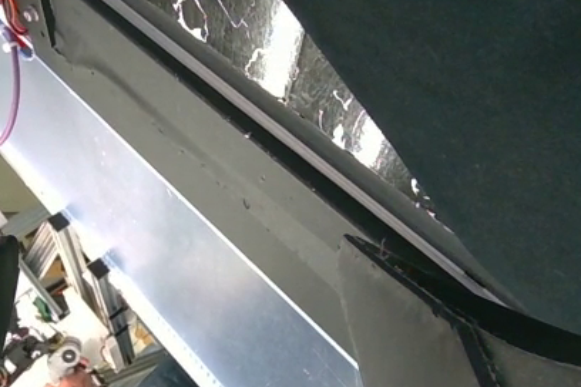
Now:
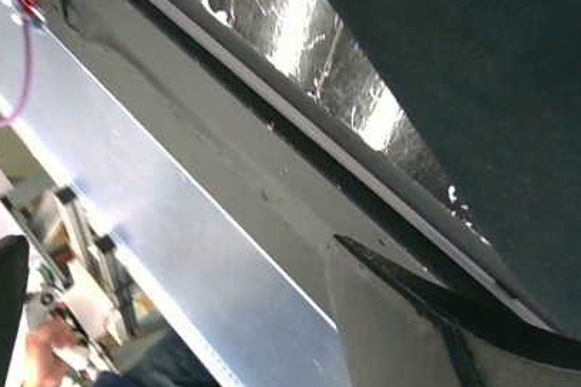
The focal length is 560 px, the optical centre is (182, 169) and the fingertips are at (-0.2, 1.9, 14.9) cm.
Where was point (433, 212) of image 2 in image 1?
[400, 206]
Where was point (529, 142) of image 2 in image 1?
[475, 129]
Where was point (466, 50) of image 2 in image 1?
[413, 47]
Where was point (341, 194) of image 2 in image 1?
[316, 196]
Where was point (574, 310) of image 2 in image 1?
[532, 289]
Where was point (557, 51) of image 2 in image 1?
[490, 43]
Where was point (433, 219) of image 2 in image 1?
[400, 213]
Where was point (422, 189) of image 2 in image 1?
[388, 184]
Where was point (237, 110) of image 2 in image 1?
[215, 121]
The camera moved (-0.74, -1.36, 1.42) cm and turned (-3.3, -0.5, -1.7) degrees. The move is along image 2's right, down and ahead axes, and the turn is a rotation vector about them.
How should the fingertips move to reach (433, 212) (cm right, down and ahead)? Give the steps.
Match in image 1: (400, 206)
Lens distortion: small
Without the rotation = (400, 206) rotated by (3.3, 0.5, 1.7) degrees = (404, 180)
Parallax in y = 180 - 212 = -32 px
Pixels from centre = 180 - 169 = 11 px
Depth = (focal length * move down - pixels from centre * move ahead) / parallax = (560 * (-1.36) - 11 * 1.42) / (-32) = (-761.6 - 15.62) / (-32) = -777.22 / (-32) = 24.3 cm
Right of the camera = (x - centre x) * depth / focal length = (433 - 182) * 24.3 / 560 = 10.9 cm
Down from the camera = (y - centre y) * depth / focal length = (212 - 169) * 24.3 / 560 = 1.9 cm
From the fingertips = (right, down, depth) - fingertips = (10.9, 1.9, 24.3) - (-0.2, 1.9, 14.9) = (11.1, 0.0, 9.4) cm
Between the fingers? no
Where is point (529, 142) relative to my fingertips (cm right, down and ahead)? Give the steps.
Match in image 1: (475, 129)
Lens distortion: small
Without the rotation = (475, 129) rotated by (3.3, 0.5, 1.7) degrees = (484, 105)
Parallax in x = 484 - 529 = -45 px
Pixels from centre = 484 - 182 = 302 px
Depth = (focal length * move right - pixels from centre * move ahead) / parallax = (560 * (-0.74) - 302 * 1.42) / (-45) = (-414.4 - 428.84) / (-45) = -843.24 / (-45) = 18.7 cm
Right of the camera = (x - centre x) * depth / focal length = (529 - 182) * 18.7 / 560 = 11.6 cm
Down from the camera = (y - centre y) * depth / focal length = (142 - 169) * 18.7 / 560 = -0.9 cm
From the fingertips = (right, down, depth) - fingertips = (11.6, -0.9, 18.7) - (-0.2, 1.9, 14.9) = (11.8, -2.8, 3.8) cm
Between the fingers? no
